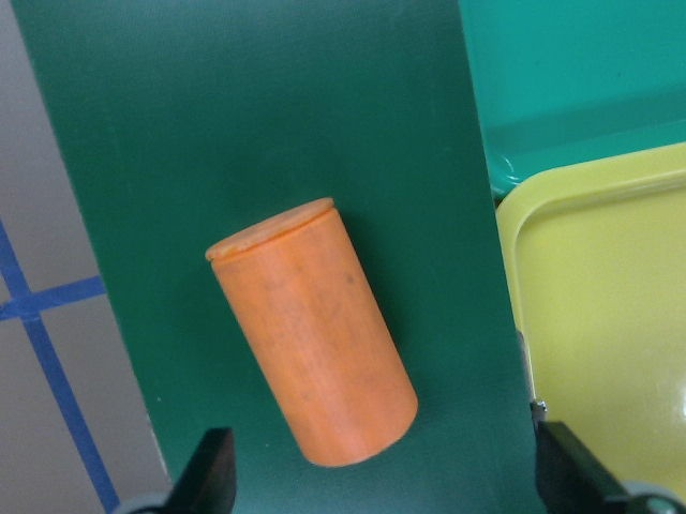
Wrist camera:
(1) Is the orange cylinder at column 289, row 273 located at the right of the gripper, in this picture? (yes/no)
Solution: no
